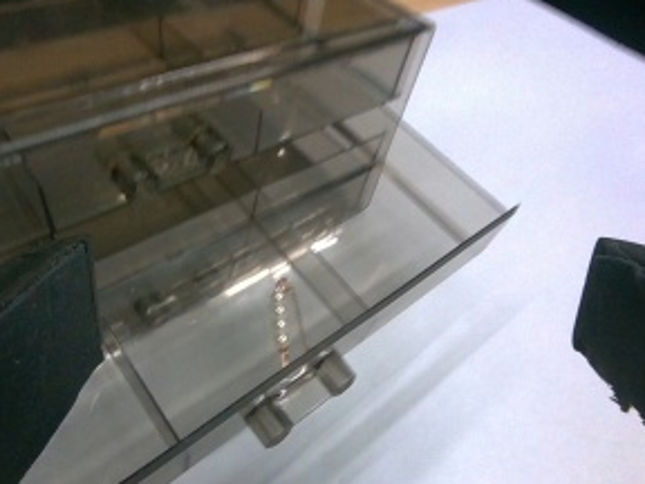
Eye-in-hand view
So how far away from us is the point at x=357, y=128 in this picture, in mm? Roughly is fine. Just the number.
203
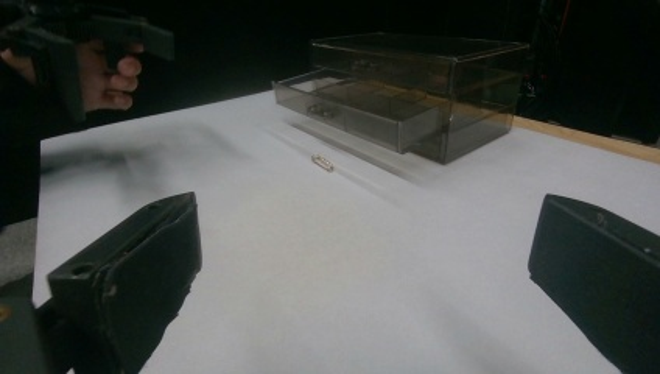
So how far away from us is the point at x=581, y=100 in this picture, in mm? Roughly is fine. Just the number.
1977
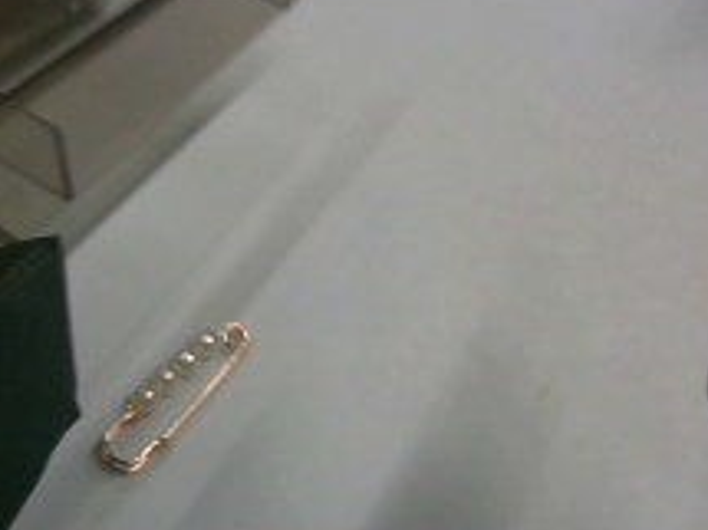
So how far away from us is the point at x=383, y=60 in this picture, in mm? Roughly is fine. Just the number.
214
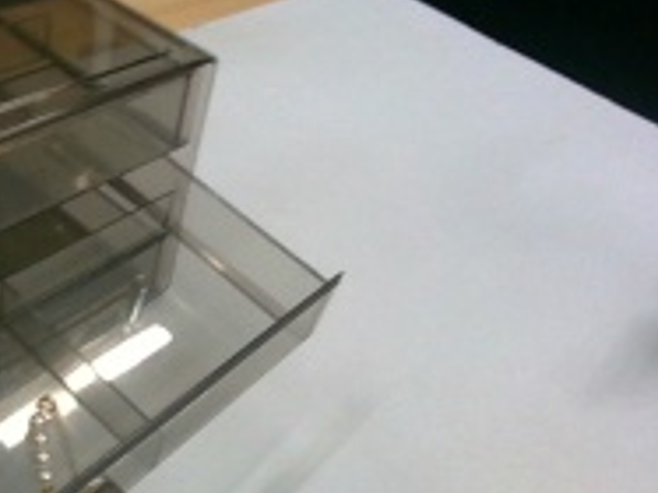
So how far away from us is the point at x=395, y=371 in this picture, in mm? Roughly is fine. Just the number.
306
